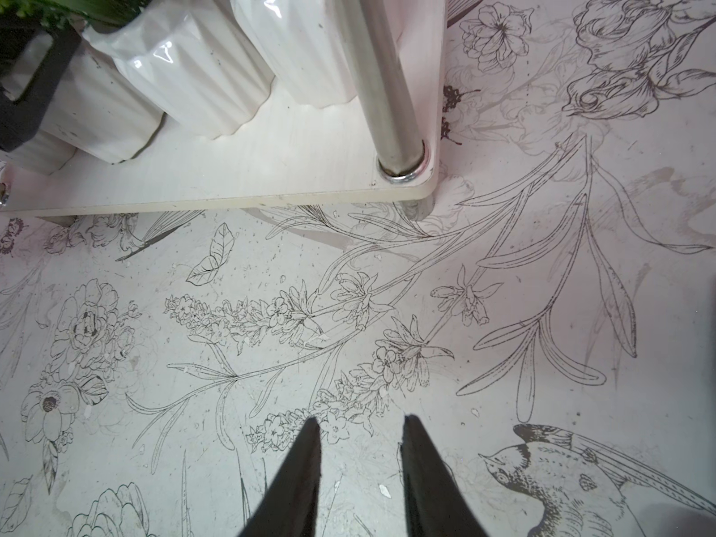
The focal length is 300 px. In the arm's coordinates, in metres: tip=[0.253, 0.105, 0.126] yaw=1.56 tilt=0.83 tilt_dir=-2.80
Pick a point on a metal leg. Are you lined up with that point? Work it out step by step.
Metal leg: pixel (416, 213)
Spot straight below the gripper: (424, 399)
Offset right in the picture ≈ 0.003 m
Offset up in the picture ≈ 0.122 m
Picture right, in the arm's axes = (cos(yaw), sin(yaw)) = (cos(1.56), sin(1.56)) = (0.011, 1.000)
Picture up, in the arm's axes = (-sin(yaw), cos(yaw)) = (-1.000, 0.011)
Move = offset right × picture right + offset up × picture up = 0.003 × (0.011, 1.000) + 0.122 × (-1.000, 0.011) = (-0.122, 0.004) m
New position = tip + move = (0.253, 0.105) + (-0.122, 0.004) = (0.131, 0.109) m
Distance to move = √((-0.122)² + 0.004²) = 0.122 m
Lined up (within 0.02 m)? 0.122 ≥ 0.02, so no
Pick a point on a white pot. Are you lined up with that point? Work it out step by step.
White pot: pixel (184, 53)
Spot straight below the gripper: (424, 399)
Offset right in the picture ≈ -0.108 m
Offset up in the picture ≈ 0.182 m
Picture right, in the arm's axes = (cos(yaw), sin(yaw)) = (cos(1.56), sin(1.56)) = (0.011, 1.000)
Picture up, in the arm's axes = (-sin(yaw), cos(yaw)) = (-1.000, 0.011)
Move = offset right × picture right + offset up × picture up = -0.108 × (0.011, 1.000) + 0.182 × (-1.000, 0.011) = (-0.183, -0.106) m
New position = tip + move = (0.253, 0.105) + (-0.183, -0.106) = (0.070, -0.001) m
Distance to move = √((-0.183)² + (-0.106)²) = 0.211 m
Lined up (within 0.02 m)? 0.211 ≥ 0.02, so no
